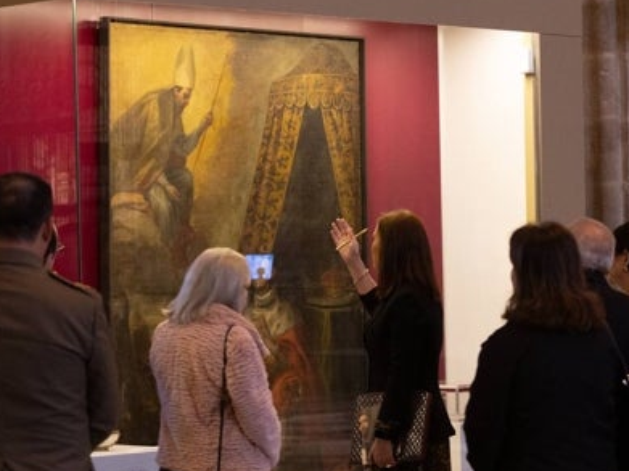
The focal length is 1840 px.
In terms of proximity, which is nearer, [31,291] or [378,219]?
[31,291]

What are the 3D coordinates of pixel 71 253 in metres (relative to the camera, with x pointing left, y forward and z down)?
(0.81, 6.15, 0.06)

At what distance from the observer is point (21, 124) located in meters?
6.29

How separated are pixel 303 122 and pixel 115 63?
2.90 ft

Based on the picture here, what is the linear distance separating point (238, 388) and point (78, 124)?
4.67 ft

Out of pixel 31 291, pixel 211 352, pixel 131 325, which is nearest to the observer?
pixel 31 291

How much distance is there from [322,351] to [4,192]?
2.86m

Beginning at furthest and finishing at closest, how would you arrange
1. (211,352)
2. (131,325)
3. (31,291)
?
1. (131,325)
2. (211,352)
3. (31,291)

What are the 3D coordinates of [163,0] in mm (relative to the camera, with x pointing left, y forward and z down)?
(521, 6326, -809)

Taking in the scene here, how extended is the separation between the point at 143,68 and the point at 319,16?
79 centimetres

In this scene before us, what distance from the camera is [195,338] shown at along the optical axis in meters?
5.15

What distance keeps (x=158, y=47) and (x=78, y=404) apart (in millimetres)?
2584

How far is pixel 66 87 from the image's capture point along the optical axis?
6.19 metres

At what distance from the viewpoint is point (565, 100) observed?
297 inches

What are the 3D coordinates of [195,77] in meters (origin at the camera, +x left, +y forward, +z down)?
(0.42, 6.53, -0.56)

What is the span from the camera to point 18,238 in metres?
4.09

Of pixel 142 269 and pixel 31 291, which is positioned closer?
pixel 31 291

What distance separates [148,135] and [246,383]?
151 cm

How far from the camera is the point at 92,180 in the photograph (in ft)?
20.3

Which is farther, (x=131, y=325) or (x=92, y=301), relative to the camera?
(x=131, y=325)

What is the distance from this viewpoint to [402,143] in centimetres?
707

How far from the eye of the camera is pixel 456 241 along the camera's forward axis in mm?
7221

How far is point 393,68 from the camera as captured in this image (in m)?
7.07
